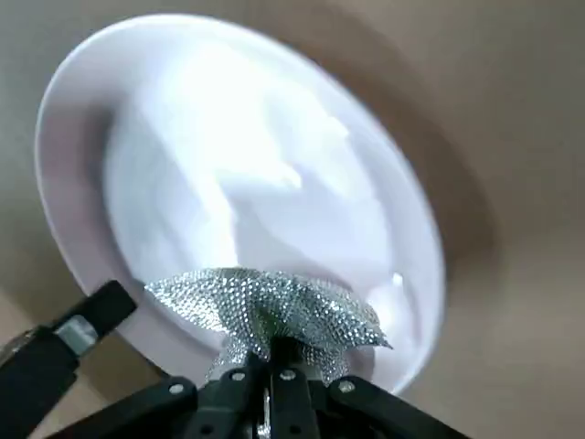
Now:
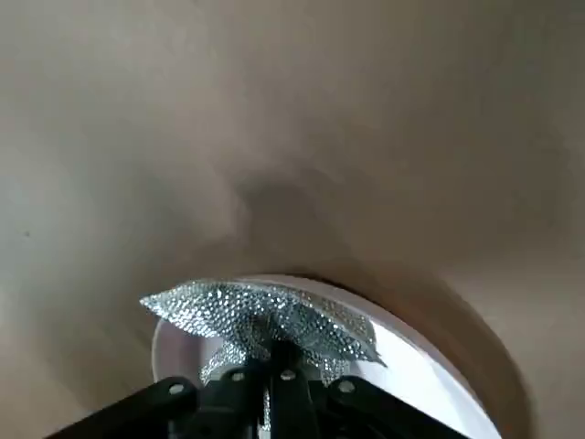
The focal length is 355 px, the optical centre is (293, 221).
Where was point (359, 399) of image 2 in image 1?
on the gripper
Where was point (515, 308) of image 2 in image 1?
[479, 72]
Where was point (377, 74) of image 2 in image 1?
out of view
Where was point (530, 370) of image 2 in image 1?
[479, 163]
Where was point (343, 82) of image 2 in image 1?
out of view
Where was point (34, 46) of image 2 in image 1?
out of view
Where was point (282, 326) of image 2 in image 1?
moved
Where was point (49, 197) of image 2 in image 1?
out of view
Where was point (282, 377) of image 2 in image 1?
on the gripper
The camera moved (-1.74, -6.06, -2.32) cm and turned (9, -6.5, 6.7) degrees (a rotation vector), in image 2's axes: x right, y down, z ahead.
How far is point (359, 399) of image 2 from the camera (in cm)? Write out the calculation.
Match in image 1: it moves with the camera, so can't triangulate
Depth ~ 9.7 cm
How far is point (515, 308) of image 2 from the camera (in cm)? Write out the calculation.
Match in image 1: (479, 72)
Lens distortion: small
Without the rotation = (479, 72) rotated by (-9, 6.5, -6.7) degrees = (505, 104)
Parallax in y = 104 - 308 = -204 px
Pixels from centre = 104 - 221 = -117 px
Depth = (focal length * move down - pixels from centre * move ahead) / parallax = (355 * (-6.06) - (-117) * (-2.32)) / (-204) = (-2151.3 - 271.44) / (-204) = -2422.74 / (-204) = 11.9 cm
